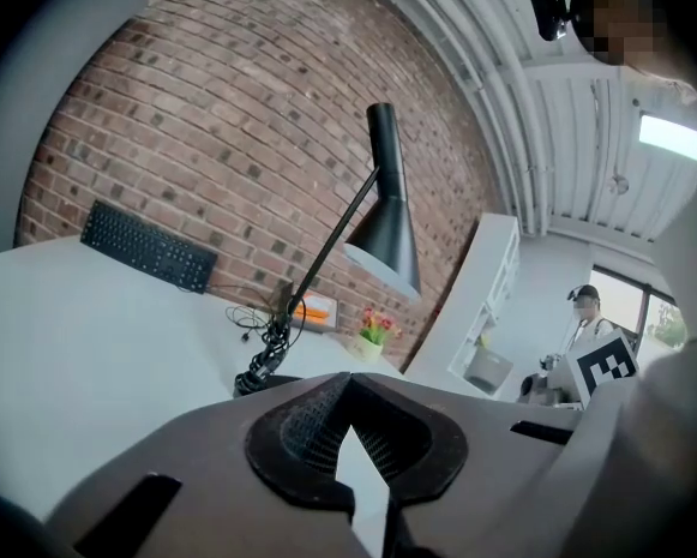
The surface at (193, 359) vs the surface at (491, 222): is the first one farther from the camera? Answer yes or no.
No
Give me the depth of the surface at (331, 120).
Approx. 52.0 centimetres
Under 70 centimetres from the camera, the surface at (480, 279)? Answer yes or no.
No
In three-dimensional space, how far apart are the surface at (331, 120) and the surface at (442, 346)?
Approx. 129.8 centimetres
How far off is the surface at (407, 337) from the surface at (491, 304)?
Approx. 62.9 centimetres
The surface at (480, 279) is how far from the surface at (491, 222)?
Approx. 44.0 centimetres
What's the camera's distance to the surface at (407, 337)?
Approx. 113.9 centimetres
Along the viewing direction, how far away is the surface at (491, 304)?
Approx. 104.7 centimetres
